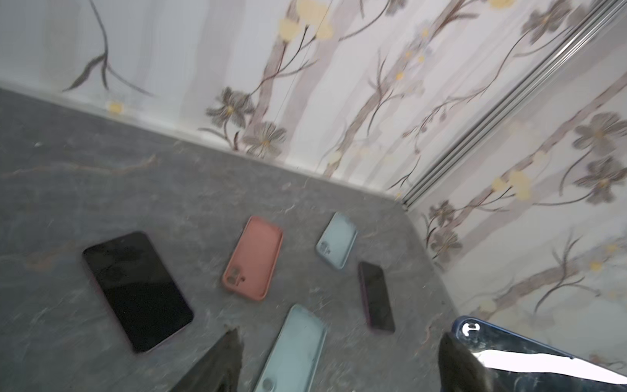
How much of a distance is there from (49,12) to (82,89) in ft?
0.365

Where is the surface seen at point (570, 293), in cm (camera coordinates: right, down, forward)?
(61.9, 22.0, 55.1)

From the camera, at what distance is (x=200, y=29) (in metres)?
0.476

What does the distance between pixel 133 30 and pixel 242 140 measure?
0.261 meters

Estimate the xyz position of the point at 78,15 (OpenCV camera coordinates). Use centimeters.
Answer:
(-35.4, -25.7, 43.4)

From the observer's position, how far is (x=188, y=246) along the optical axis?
16.94 inches

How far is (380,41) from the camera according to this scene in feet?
1.808

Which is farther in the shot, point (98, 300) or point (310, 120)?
point (310, 120)

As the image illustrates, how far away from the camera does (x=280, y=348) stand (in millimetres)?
400

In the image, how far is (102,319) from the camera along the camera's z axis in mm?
327

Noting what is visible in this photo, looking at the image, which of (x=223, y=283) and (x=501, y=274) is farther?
(x=501, y=274)

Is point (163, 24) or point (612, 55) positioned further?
point (612, 55)

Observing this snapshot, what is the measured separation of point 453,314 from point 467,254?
0.632 feet

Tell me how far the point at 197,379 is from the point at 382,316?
0.528 m

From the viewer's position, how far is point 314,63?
557mm

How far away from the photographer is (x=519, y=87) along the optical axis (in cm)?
69.7

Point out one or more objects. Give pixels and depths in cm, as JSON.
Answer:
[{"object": "blue-edged phone", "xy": [522, 348], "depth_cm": 16.4}]

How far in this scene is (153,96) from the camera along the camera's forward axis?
53.8 centimetres
